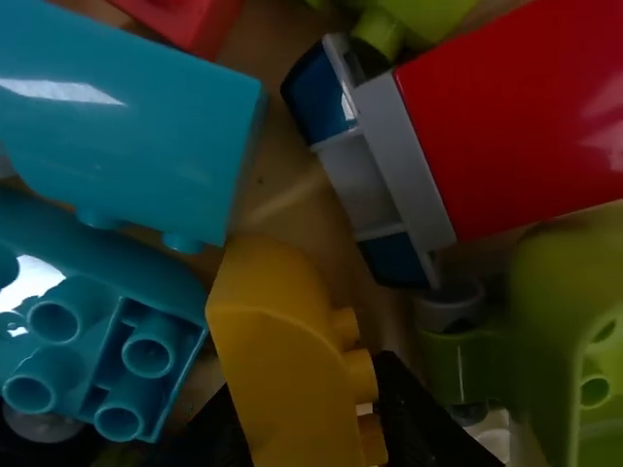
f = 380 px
Operator: Give the 3D distance separating point (586, 168) and the yellow block at (276, 360). I need it in inches.
Robot: Around 2 inches
Operator: depth of the red block at (526, 117)
I need it in inches.
Robot: Around 2 inches
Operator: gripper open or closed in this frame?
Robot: can't tell for sure
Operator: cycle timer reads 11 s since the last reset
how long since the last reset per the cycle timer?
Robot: It's been 11 s since the last reset.
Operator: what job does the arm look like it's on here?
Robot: probably picking up toy bricks
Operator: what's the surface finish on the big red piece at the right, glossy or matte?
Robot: smooth and glossy
